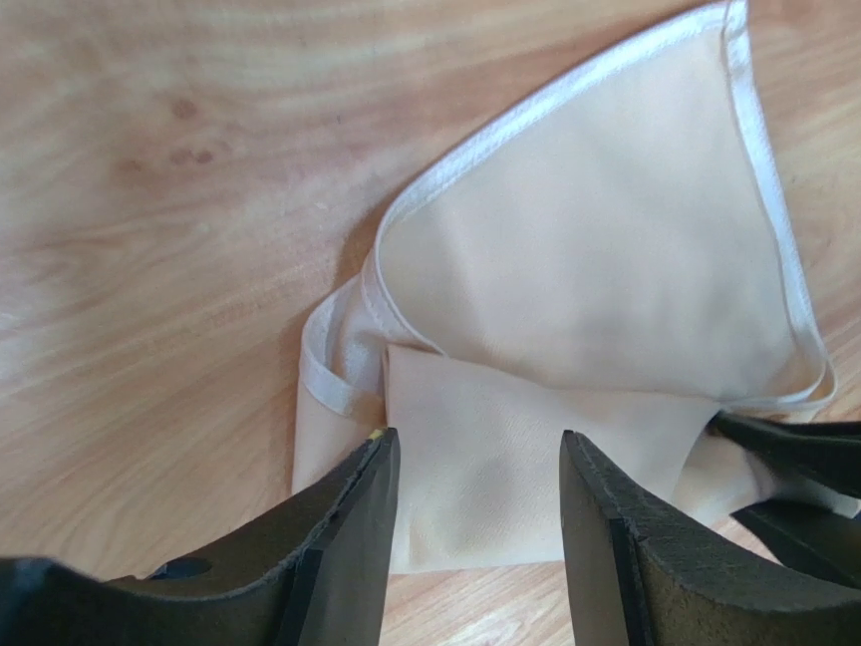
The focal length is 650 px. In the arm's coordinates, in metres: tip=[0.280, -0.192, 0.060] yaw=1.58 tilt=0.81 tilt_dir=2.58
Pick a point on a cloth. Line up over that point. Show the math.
Cloth: at (577, 297)
Spot straight below the gripper: (406, 402)
Gap right in the picture ~ 0.069 m
Gap up in the picture ~ 0.025 m
Picture right, in the arm's axes = (cos(yaw), sin(yaw)) = (cos(1.58), sin(1.58)) = (-0.009, 1.000)
Picture up, in the arm's axes = (-sin(yaw), cos(yaw)) = (-1.000, -0.009)
Move = gap right * picture right + gap up * picture up = 0.069 * (-0.009, 1.000) + 0.025 * (-1.000, -0.009) = (-0.026, 0.069) m
Target = tip + move = (0.280, -0.192) + (-0.026, 0.069) = (0.254, -0.123) m
Length of the move = sqrt((-0.026)**2 + 0.069**2) = 0.074 m
Lined up before moving (within 0.02 m)? 0.074 >= 0.02, so no
